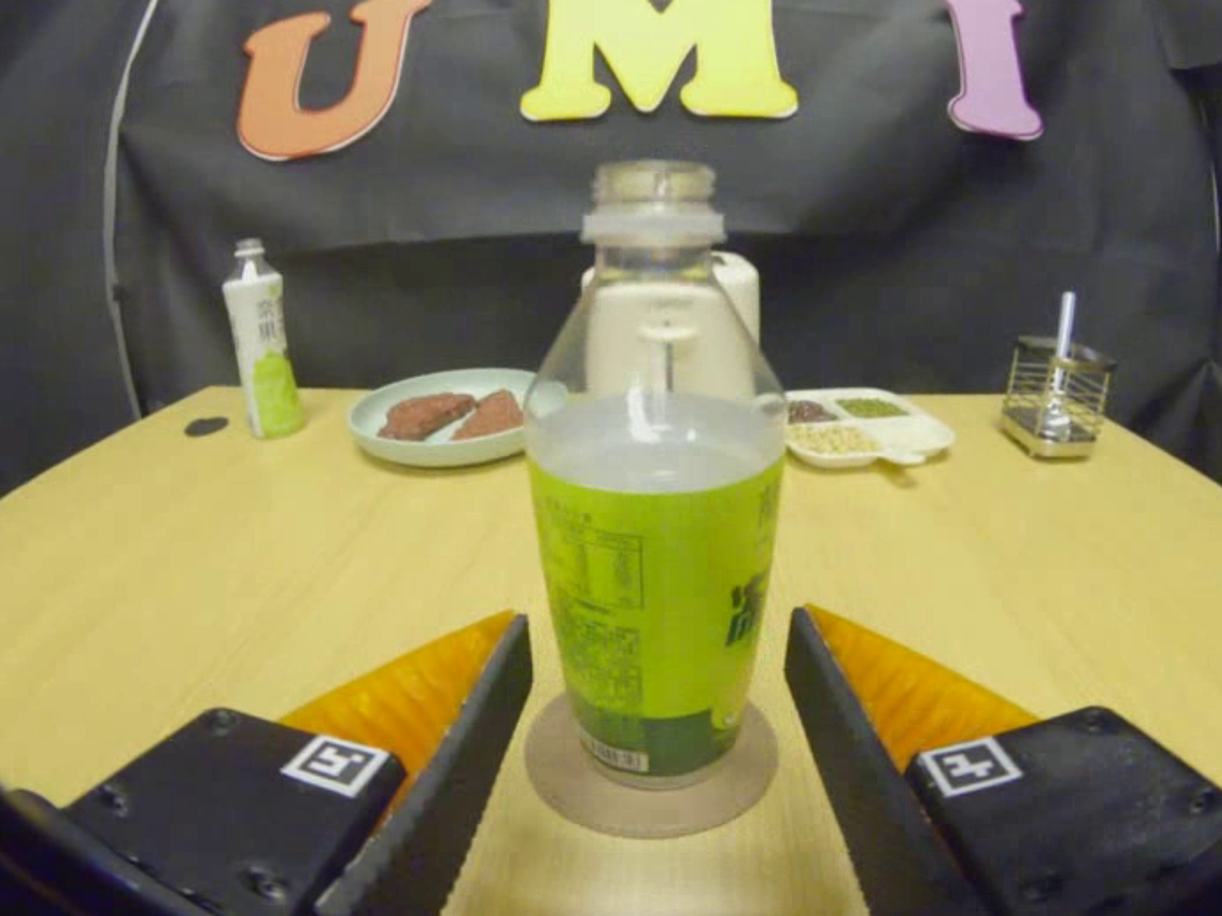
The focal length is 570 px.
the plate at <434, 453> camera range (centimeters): 41
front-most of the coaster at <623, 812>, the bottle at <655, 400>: bottle
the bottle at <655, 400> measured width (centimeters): 5
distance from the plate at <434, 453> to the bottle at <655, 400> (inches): 14
